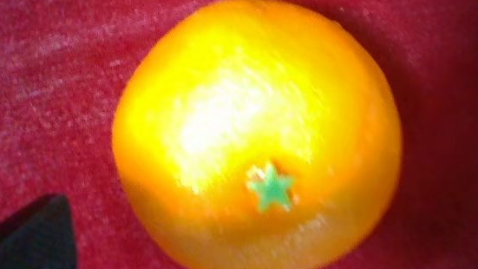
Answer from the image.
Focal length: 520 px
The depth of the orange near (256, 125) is 12 cm.
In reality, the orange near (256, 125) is 7 cm wide.
